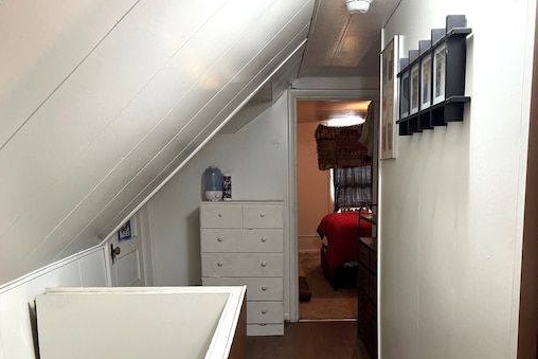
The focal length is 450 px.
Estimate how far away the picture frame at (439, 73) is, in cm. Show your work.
Edges: (439, 44), (439, 102)
Actual size: about 19.1 cm
Apparent size = 102 - 44 = 58 px
Distance = focal length * actual size / apparent size = 450 * 19.1 / 58 = 148.2 cm
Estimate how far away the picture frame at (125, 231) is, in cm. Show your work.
Edges: (127, 220), (127, 239)
Actual size: about 13.7 cm
Apparent size = 239 - 220 = 19 px
Distance = focal length * actual size / apparent size = 450 * 13.7 / 19 = 324.5 cm
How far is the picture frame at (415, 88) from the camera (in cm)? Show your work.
Edges: (415, 63), (414, 114)
Actual size: about 19.8 cm
Apparent size = sqrt((415 - 414)^2 + (114 - 63)^2) = 51 px
Distance = focal length * actual size / apparent size = 450 * 19.8 / 51 = 174.7 cm
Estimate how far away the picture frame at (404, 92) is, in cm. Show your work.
Edges: (404, 72), (404, 118)
Actual size: about 19.6 cm
Apparent size = 118 - 72 = 46 px
Distance = focal length * actual size / apparent size = 450 * 19.6 / 46 = 191.7 cm
